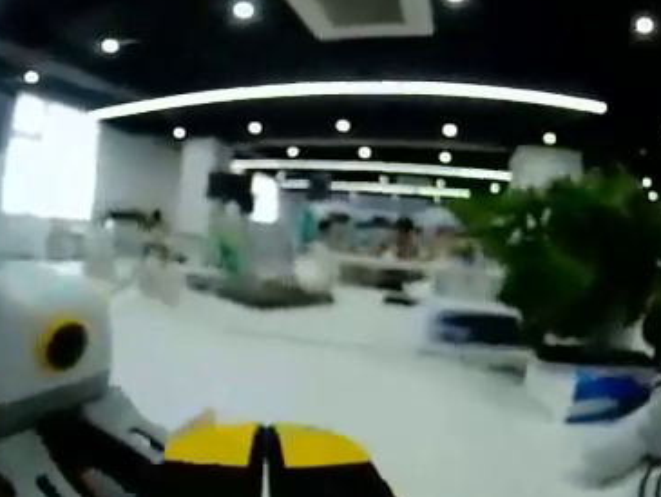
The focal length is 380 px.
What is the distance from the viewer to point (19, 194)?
11.357 feet

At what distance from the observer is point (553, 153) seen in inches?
191.18

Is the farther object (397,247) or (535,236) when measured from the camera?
(397,247)

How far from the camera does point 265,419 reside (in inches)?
11.44

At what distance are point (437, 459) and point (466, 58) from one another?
3992 mm

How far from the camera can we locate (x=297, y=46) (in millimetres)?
3501

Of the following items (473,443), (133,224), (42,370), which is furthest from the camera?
(133,224)

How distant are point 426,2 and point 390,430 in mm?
2865

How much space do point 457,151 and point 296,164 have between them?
247.4cm

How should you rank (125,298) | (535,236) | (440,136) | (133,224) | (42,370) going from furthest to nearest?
1. (440,136)
2. (133,224)
3. (125,298)
4. (535,236)
5. (42,370)

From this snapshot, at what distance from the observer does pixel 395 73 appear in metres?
3.944

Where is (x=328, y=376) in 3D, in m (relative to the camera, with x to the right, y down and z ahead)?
(0.001, 0.142, 0.415)

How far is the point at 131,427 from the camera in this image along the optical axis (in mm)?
152

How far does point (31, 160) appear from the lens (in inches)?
141.61

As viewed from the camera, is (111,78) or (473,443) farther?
(111,78)

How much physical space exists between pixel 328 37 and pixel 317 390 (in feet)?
10.631

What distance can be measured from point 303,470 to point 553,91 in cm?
473.1

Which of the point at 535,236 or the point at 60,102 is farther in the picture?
the point at 60,102

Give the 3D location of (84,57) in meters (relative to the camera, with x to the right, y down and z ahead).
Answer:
(-2.705, -2.241, 3.335)

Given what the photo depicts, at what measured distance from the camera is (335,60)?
3775 millimetres

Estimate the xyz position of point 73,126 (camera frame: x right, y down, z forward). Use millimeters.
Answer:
(-3404, -1703, 4167)

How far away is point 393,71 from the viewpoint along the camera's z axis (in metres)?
3.915

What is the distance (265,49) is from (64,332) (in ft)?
13.409
